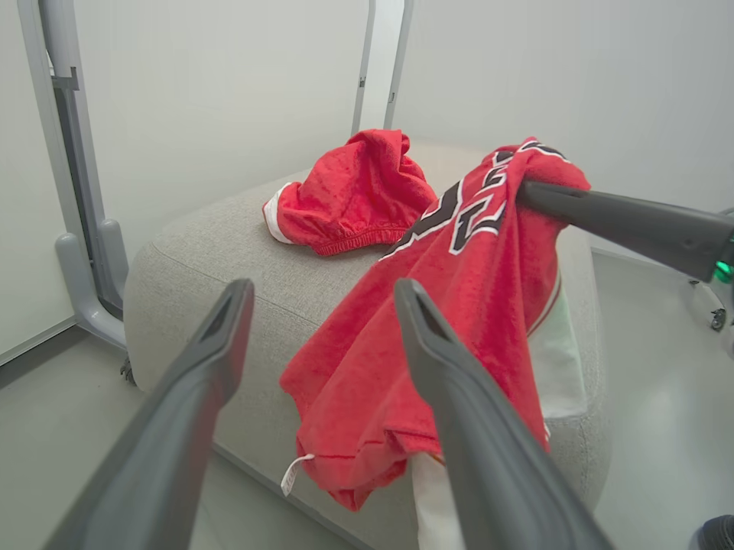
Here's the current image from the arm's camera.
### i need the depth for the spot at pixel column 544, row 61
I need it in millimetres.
1141 millimetres

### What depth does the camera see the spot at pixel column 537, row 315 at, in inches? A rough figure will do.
7 inches

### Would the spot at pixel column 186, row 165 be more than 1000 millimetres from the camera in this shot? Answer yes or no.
No

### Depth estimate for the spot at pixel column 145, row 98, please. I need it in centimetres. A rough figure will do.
65 centimetres

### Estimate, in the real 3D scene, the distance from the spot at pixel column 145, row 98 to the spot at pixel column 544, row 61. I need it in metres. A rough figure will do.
1.12 metres

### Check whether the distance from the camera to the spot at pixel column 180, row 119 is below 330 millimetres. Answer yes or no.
No

